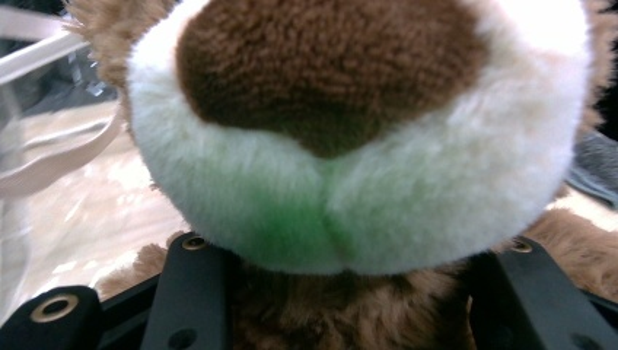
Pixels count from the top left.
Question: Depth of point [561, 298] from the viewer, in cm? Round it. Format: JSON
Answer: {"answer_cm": 6}

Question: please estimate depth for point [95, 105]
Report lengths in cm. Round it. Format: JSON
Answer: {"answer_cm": 44}

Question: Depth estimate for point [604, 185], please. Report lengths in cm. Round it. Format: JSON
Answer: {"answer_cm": 41}

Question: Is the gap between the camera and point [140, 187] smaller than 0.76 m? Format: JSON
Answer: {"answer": true}

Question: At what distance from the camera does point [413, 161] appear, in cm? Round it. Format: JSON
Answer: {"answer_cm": 5}

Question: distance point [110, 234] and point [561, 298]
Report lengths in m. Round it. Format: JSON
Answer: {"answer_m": 0.36}

